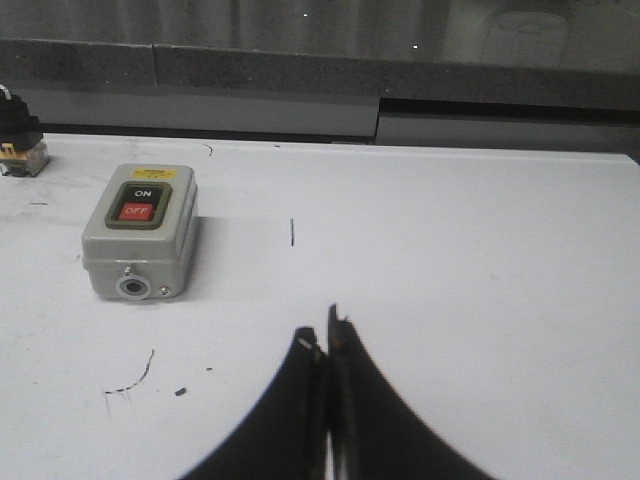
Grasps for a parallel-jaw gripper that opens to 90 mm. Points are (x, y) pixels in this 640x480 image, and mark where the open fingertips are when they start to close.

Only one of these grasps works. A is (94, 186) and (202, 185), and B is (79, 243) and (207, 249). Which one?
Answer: B

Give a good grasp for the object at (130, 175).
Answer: [[77, 243], [211, 233]]

